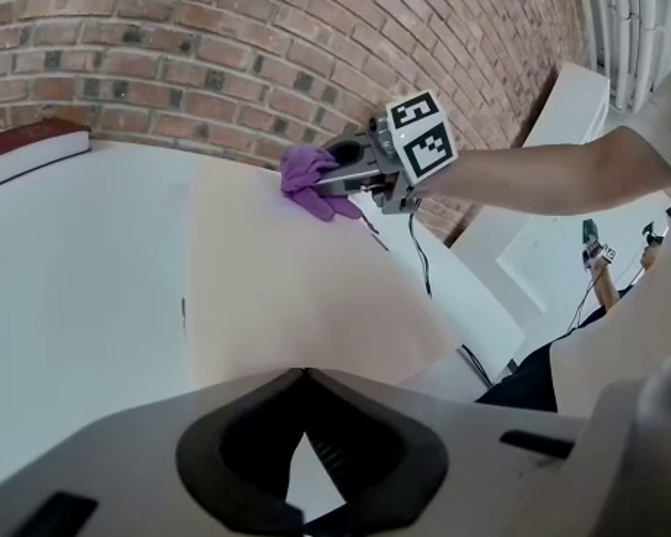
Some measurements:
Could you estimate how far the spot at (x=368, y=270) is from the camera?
23.6 centimeters.
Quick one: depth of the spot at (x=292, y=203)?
27.9 centimeters.
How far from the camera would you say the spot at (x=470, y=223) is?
121.4 centimeters.
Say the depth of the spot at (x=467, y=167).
25.5 centimeters.
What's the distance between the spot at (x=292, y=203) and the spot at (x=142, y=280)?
19.7 centimeters.
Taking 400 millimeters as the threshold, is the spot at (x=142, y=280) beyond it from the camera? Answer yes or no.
No.
